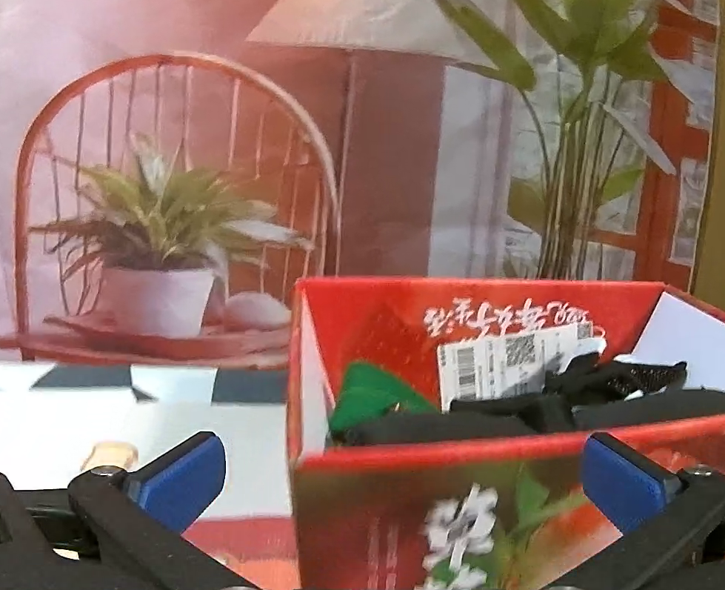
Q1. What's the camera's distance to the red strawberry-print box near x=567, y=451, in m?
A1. 0.194 metres

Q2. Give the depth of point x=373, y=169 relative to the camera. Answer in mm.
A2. 652 millimetres

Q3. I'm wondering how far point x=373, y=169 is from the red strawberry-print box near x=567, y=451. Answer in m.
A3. 0.508 metres

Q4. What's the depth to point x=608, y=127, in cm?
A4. 65.1 centimetres

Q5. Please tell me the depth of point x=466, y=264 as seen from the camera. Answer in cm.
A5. 69.9 centimetres

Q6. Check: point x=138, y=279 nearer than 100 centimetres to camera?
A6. yes

